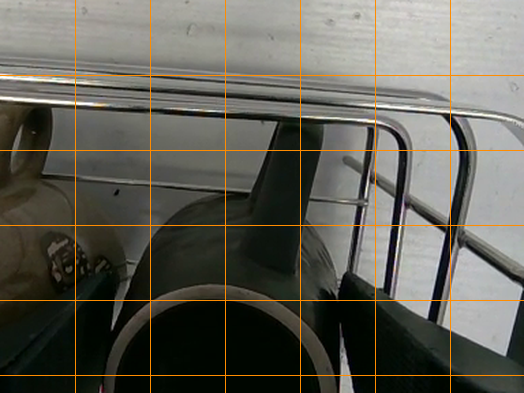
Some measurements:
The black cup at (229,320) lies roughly 2.8 cm from the fingertips.
